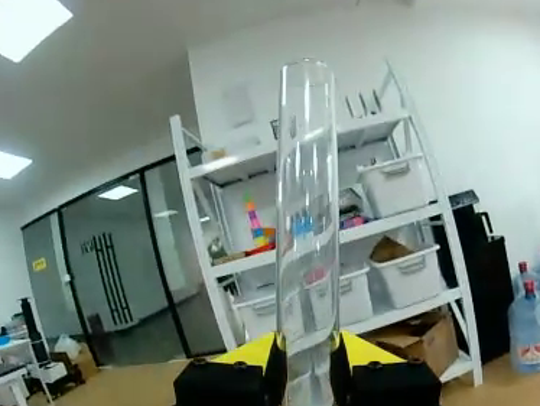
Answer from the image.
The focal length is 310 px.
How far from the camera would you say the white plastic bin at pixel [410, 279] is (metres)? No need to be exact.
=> 1.30 m.
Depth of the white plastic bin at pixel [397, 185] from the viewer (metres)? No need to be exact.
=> 1.31 m.
